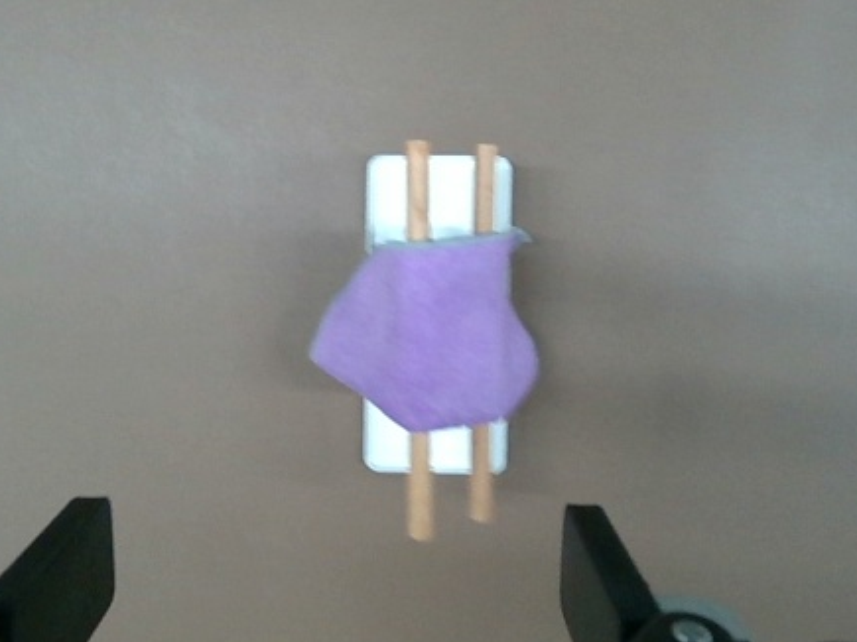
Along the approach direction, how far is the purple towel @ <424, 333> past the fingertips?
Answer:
282 millimetres
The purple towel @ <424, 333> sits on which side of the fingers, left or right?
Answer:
right
